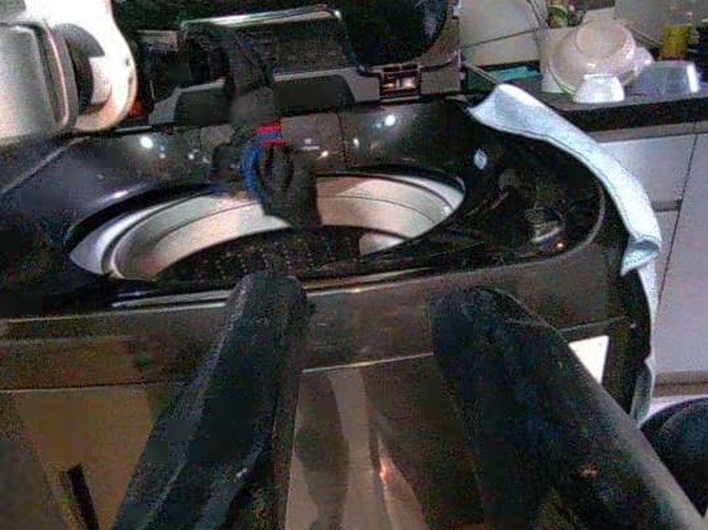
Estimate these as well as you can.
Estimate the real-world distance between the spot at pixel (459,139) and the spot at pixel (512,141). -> 14.6 cm.
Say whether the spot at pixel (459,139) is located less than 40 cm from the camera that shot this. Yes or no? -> No.
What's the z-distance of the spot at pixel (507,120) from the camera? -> 48.2 cm.
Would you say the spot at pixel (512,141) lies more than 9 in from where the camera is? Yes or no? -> Yes.
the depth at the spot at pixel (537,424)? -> 6.5 cm.
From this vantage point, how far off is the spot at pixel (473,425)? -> 8.4 cm.
